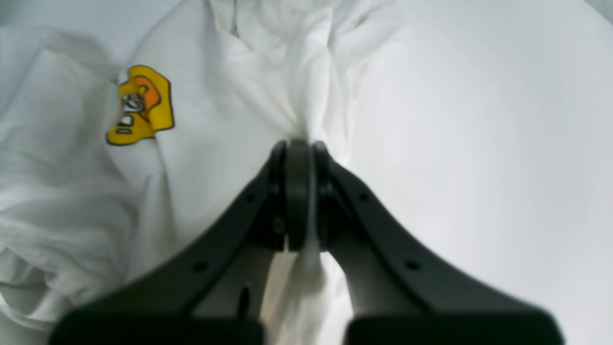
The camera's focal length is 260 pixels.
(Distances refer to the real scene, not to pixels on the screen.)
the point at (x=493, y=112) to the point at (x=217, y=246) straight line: 33.1 cm
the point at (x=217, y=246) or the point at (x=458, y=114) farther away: the point at (x=458, y=114)
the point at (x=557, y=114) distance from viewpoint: 29.6 cm
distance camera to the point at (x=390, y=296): 5.9 cm
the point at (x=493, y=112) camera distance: 28.9 cm
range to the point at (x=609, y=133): 29.6 cm
